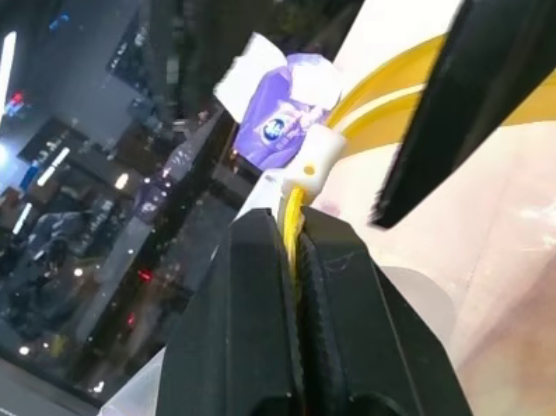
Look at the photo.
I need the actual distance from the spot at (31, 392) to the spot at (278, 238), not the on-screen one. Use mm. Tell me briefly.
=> The spot at (278, 238) lies at a distance from the spot at (31, 392) of about 765 mm.
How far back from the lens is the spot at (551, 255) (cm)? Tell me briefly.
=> The estimated depth of the spot at (551, 255) from the camera is 21.7 cm.
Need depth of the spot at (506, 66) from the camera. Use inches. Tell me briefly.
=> The camera sees the spot at (506, 66) at a depth of 3.0 in.
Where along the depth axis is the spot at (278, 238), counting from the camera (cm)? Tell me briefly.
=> Along the camera's viewing axis, the spot at (278, 238) is 8.1 cm out.
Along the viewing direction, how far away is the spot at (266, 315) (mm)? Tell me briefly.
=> The z-distance from the camera to the spot at (266, 315) is 66 mm.
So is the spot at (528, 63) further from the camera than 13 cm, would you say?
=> no
